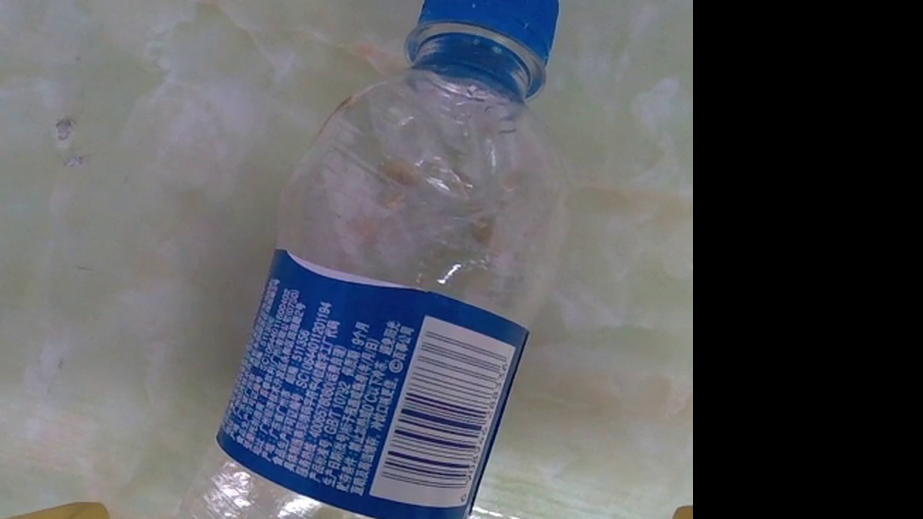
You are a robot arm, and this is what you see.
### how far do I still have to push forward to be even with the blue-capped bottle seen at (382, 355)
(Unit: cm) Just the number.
1.4

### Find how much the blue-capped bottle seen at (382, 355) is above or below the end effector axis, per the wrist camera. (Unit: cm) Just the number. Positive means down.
-2.0

